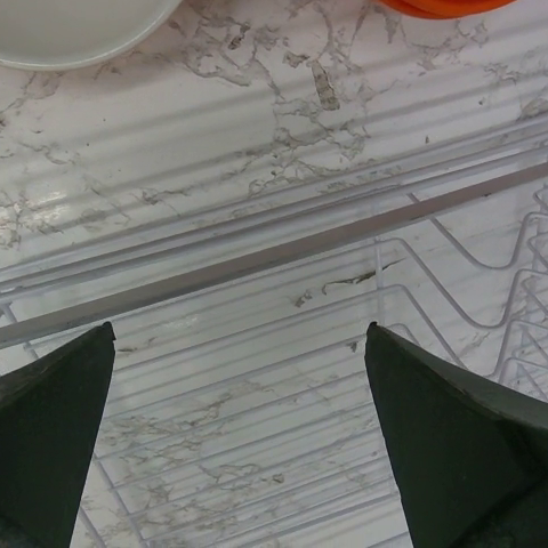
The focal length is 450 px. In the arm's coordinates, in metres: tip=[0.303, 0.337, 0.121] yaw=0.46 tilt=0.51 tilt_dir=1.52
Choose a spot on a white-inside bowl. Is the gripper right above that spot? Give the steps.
White-inside bowl: at (38, 34)
Spot straight below the gripper: (186, 236)
Offset right in the picture ≈ -0.054 m
Offset up in the picture ≈ 0.092 m
Picture right, in the arm's axes = (cos(yaw), sin(yaw)) = (cos(0.46), sin(0.46)) = (0.896, 0.444)
Picture up, in the arm's axes = (-sin(yaw), cos(yaw)) = (-0.444, 0.896)
Move = offset right × picture right + offset up × picture up = -0.054 × (0.896, 0.444) + 0.092 × (-0.444, 0.896) = (-0.089, 0.058) m
Target = tip + move = (0.303, 0.337) + (-0.089, 0.058) = (0.214, 0.395) m
Distance to move = √((-0.089)² + 0.058²) = 0.106 m
Lined up (within 0.02 m)? 0.106 ≥ 0.02, so no
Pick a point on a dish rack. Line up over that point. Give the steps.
Dish rack: at (241, 440)
Spot straight below the gripper: (186, 236)
Offset right in the picture ≈ 0.031 m
Offset up in the picture ≈ -0.158 m
Picture right, in the arm's axes = (cos(yaw), sin(yaw)) = (cos(0.46), sin(0.46)) = (0.896, 0.444)
Picture up, in the arm's axes = (-sin(yaw), cos(yaw)) = (-0.444, 0.896)
Move = offset right × picture right + offset up × picture up = 0.031 × (0.896, 0.444) + (-0.158) × (-0.444, 0.896) = (0.098, -0.128) m
Target = tip + move = (0.303, 0.337) + (0.098, -0.128) = (0.401, 0.209) m
Distance to move = √(0.098² + (-0.128)²) = 0.161 m
Lined up before moving (within 0.02 m)? 0.161 ≥ 0.02, so no
